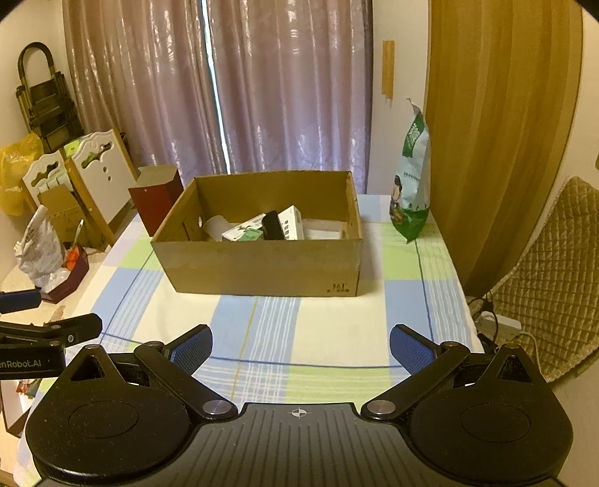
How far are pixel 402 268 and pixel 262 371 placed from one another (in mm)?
316

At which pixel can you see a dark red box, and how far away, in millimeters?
(157, 199), 539 millimeters

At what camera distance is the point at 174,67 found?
1.13 m

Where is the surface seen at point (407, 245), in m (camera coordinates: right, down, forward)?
(0.223, -0.027, 0.553)

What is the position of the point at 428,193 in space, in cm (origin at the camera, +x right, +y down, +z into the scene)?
(25.4, -12.9, 50.0)

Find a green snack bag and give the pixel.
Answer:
(414,187)

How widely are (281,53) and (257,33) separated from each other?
0.538ft

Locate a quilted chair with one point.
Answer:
(550,277)

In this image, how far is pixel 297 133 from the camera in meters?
1.43

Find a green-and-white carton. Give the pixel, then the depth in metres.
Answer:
[245,230], 0.542 metres

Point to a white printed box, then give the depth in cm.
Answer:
(294, 223), 51.2 cm

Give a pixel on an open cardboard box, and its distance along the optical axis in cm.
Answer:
(262, 270), 43.5 cm

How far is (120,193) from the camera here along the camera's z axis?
1.13 metres

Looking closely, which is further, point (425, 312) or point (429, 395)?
point (425, 312)

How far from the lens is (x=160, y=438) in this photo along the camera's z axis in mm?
43

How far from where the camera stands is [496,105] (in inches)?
19.00

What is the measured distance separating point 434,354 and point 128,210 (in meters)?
1.64

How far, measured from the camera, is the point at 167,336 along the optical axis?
42.9 cm

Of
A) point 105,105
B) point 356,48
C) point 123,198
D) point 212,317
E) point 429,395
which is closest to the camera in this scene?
point 429,395

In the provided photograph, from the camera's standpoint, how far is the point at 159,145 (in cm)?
146.4

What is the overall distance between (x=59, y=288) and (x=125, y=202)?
54.0 cm

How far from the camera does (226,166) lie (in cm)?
157.1

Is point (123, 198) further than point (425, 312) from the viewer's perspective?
Yes
